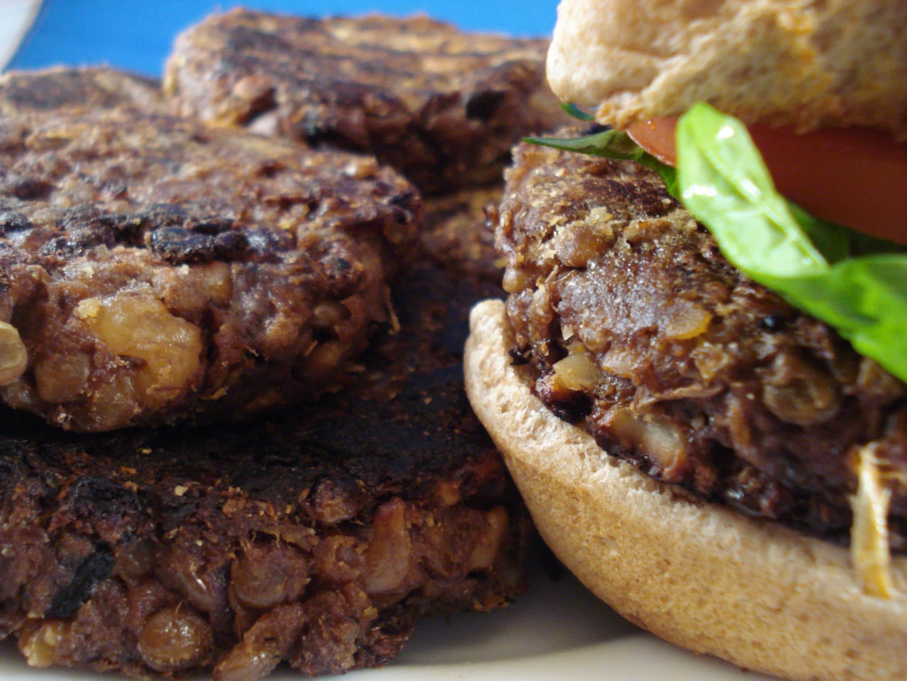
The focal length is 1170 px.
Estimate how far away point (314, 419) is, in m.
0.19
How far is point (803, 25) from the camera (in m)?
0.14
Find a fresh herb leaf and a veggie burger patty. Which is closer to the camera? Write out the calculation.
Fresh herb leaf: at (612, 150), depth ≈ 17.7 cm
Veggie burger patty: at (368, 89), depth ≈ 24.7 cm
Compare the depths: 17.7 < 24.7
Closer to the camera: fresh herb leaf
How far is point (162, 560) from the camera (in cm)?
16.5
